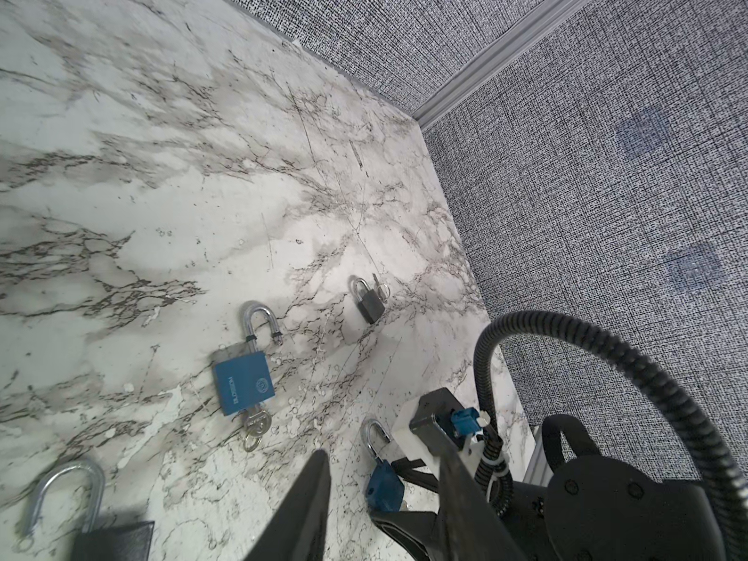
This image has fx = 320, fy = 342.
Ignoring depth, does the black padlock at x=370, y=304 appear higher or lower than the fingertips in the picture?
higher
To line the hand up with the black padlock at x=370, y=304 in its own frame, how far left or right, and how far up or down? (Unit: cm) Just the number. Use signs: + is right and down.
(-1.0, 9.8)
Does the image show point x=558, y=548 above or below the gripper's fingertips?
below
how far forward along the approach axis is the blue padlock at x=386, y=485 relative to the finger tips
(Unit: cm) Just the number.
12.5
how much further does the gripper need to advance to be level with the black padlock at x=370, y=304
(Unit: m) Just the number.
0.261
